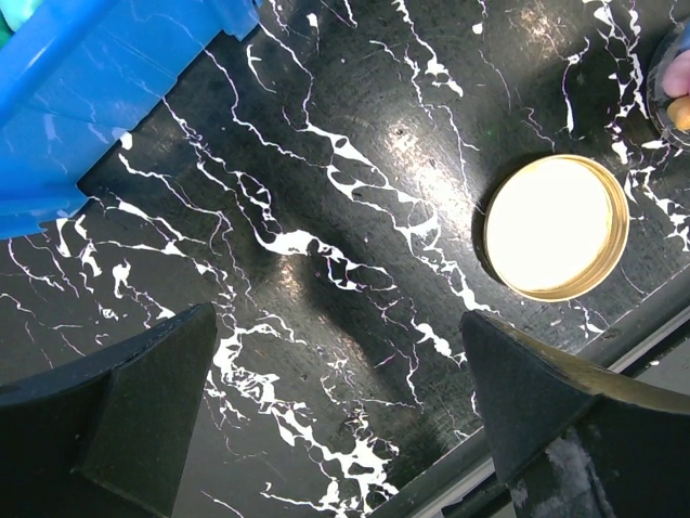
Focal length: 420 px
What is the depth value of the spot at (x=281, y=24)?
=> roughly 227 mm
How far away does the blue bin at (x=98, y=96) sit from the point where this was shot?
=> roughly 181 mm
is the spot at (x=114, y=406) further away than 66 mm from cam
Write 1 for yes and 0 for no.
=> 1
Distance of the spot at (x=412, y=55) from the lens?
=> roughly 233 mm
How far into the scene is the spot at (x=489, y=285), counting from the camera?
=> roughly 260 mm
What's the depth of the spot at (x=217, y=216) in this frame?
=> roughly 245 mm
